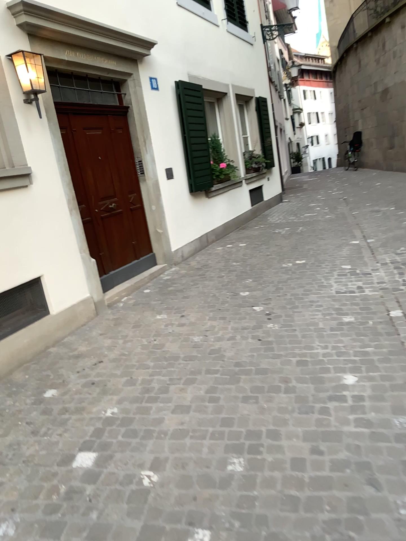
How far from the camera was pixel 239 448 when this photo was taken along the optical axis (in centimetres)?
225

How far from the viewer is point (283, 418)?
2.44m

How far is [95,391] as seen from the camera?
3000 millimetres

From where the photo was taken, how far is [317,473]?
6.62 ft

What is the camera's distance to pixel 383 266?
4.82 m

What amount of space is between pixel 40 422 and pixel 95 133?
324 centimetres

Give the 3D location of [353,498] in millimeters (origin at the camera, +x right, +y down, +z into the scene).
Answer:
(615, 947, 1856)

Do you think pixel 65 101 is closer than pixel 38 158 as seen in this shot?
No

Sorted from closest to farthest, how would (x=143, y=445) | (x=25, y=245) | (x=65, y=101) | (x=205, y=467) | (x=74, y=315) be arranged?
(x=205, y=467)
(x=143, y=445)
(x=25, y=245)
(x=74, y=315)
(x=65, y=101)

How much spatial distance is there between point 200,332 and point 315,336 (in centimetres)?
94

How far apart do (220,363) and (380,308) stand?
59.2 inches

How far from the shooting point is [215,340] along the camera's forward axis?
356cm

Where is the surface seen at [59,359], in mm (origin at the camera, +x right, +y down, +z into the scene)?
(-1153, 721, 3594)

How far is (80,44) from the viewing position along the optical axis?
447cm

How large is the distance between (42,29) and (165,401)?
333 centimetres

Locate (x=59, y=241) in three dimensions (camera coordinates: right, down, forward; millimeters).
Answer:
(-1305, -253, 4070)

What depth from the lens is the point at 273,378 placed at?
2.87 m

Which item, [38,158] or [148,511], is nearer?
[148,511]

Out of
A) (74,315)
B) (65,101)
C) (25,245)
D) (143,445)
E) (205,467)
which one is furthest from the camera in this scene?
(65,101)

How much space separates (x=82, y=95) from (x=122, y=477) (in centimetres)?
392

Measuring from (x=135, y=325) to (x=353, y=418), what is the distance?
88.8 inches

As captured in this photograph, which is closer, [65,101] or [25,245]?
[25,245]

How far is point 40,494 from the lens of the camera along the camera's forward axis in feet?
7.05
